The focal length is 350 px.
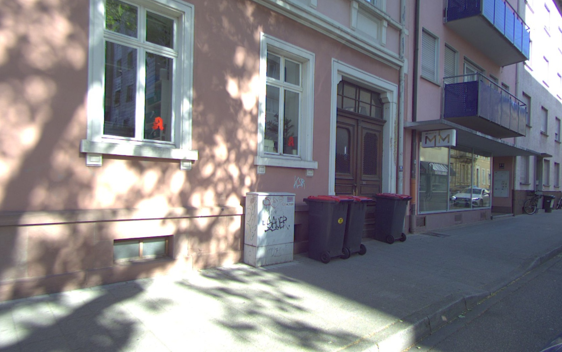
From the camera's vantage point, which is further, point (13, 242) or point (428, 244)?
point (428, 244)

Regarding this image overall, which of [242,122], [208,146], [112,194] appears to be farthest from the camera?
[242,122]

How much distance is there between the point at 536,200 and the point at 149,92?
19.5 meters

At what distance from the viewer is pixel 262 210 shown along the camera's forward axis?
5213 millimetres

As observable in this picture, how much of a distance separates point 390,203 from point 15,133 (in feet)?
22.2

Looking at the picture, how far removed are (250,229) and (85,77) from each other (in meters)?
2.96

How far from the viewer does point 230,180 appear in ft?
17.5

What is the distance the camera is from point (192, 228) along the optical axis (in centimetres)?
482

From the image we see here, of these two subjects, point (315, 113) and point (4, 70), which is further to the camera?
point (315, 113)

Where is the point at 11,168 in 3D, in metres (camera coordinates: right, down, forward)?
(-2.79, -0.07, 3.49)

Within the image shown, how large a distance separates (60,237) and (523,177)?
1865 centimetres

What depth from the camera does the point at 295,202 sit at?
5.69 m

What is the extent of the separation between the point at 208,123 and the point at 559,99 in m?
24.8

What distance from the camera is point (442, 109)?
34.1 feet

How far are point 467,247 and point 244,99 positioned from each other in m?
5.75

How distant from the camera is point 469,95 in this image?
999cm

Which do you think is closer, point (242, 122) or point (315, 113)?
point (242, 122)

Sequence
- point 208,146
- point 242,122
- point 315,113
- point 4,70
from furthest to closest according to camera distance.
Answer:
point 315,113 > point 242,122 > point 208,146 > point 4,70

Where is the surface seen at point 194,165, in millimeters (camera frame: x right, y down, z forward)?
(-1238, -139, 4900)

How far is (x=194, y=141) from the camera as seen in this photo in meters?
4.91

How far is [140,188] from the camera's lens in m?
4.40

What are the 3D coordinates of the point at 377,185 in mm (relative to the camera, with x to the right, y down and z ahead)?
(2353, 218, 8523)

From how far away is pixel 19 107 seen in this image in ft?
11.6
